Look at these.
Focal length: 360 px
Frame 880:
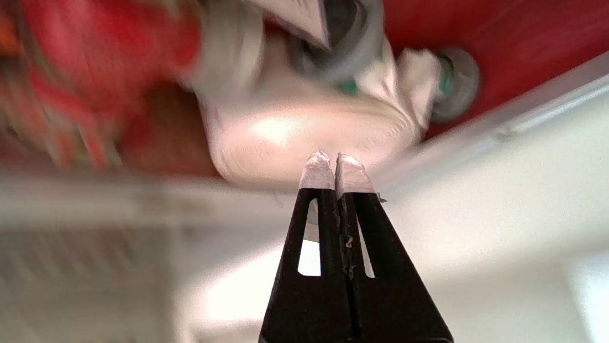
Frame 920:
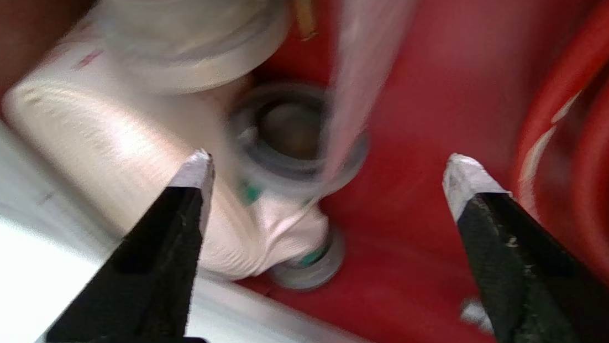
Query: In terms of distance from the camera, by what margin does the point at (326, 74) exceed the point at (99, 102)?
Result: about 8.1 centimeters
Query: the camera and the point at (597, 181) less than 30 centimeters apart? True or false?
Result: true
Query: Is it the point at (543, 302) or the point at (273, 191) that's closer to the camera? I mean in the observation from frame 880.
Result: the point at (543, 302)
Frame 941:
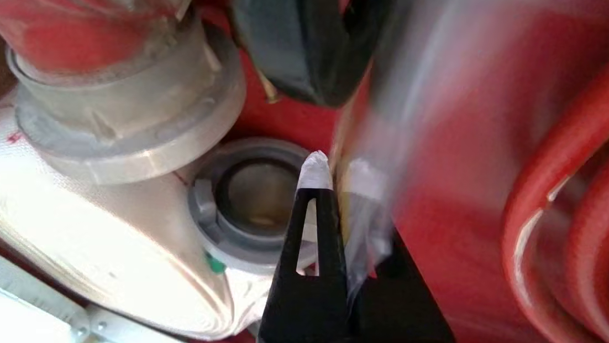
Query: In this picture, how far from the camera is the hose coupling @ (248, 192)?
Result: about 26.0 centimeters
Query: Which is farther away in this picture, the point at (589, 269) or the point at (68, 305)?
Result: the point at (68, 305)
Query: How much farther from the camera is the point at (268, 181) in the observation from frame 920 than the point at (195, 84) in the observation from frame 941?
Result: 11.2 centimeters
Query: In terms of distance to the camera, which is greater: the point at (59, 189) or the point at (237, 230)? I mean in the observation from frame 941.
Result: the point at (237, 230)
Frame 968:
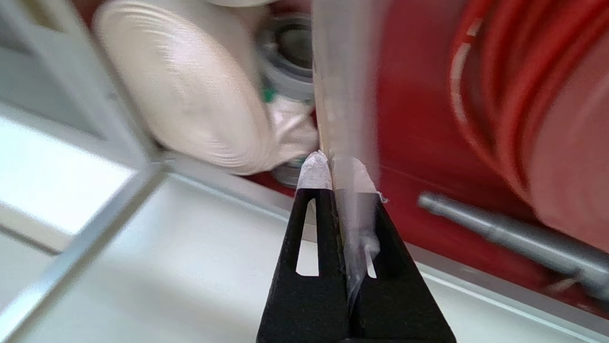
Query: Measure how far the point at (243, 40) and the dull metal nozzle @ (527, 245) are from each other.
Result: about 44.2 centimeters
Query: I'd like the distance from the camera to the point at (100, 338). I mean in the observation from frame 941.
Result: about 37.5 centimeters
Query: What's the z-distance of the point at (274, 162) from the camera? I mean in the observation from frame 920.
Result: about 26.7 centimeters
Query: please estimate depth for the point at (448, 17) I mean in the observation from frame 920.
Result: about 23.0 centimeters
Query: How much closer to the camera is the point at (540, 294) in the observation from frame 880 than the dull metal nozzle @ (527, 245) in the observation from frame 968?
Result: 9.2 centimeters
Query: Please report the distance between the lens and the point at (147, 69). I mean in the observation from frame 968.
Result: about 38.9 centimeters
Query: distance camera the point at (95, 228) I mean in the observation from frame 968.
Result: about 47.4 centimeters
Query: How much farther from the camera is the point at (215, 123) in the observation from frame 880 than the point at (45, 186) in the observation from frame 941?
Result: 19.5 centimeters
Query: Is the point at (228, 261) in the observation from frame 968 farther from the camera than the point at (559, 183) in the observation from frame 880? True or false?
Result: true
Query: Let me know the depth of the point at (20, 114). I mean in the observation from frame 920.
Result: about 25.3 centimeters
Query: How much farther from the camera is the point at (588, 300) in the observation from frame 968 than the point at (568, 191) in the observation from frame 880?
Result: 10.8 centimeters
